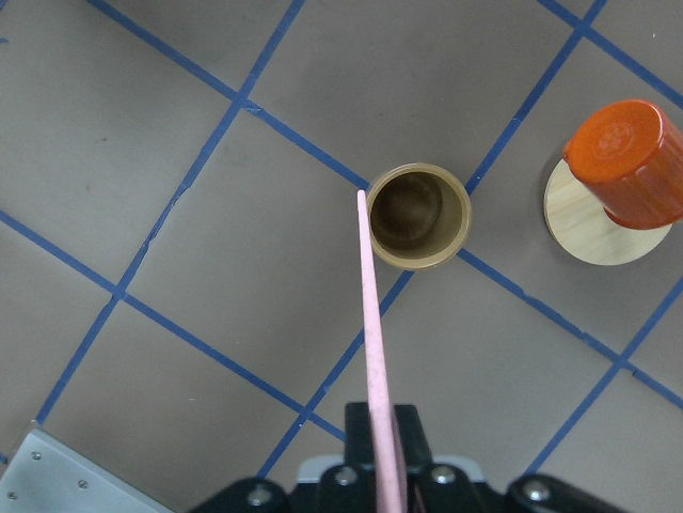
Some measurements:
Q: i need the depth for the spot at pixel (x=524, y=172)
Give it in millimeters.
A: 495 mm
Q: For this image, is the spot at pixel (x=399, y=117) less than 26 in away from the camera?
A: yes
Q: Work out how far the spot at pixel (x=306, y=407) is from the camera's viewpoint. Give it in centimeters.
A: 54.4 cm
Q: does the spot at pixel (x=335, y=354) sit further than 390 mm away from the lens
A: yes
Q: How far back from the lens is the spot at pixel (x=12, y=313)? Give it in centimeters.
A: 53.8 cm
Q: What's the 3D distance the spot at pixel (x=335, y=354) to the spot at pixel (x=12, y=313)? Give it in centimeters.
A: 35.5 cm
